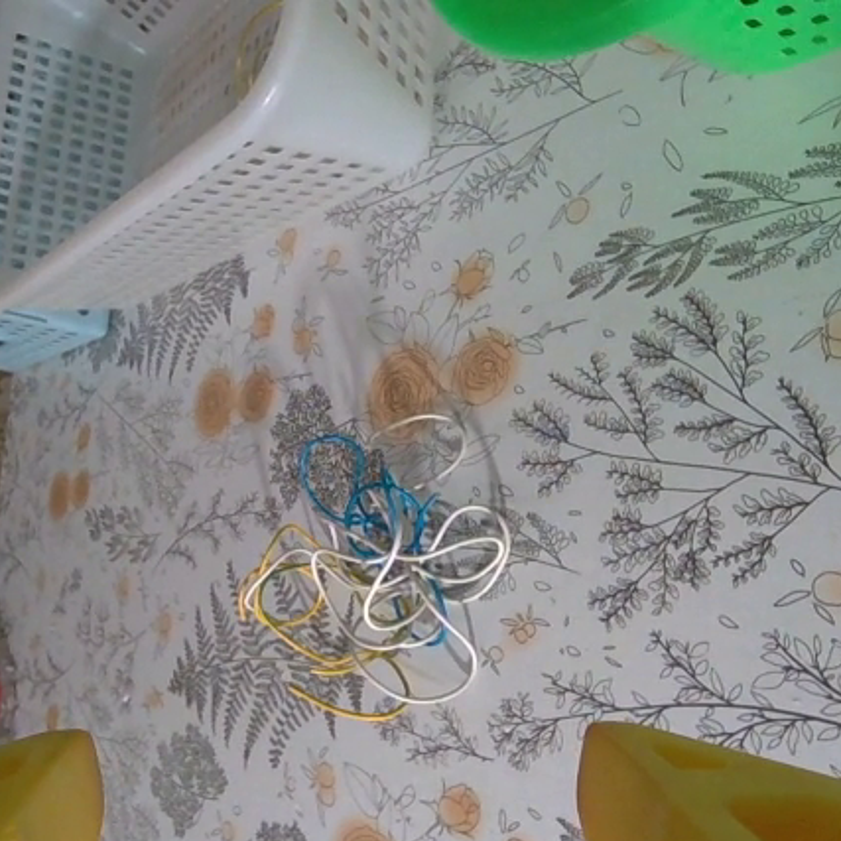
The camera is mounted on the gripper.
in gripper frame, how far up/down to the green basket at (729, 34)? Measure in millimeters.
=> up: 90 mm
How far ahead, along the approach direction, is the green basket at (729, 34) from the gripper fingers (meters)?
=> 0.148 m
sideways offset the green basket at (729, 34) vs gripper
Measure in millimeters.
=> right: 99 mm
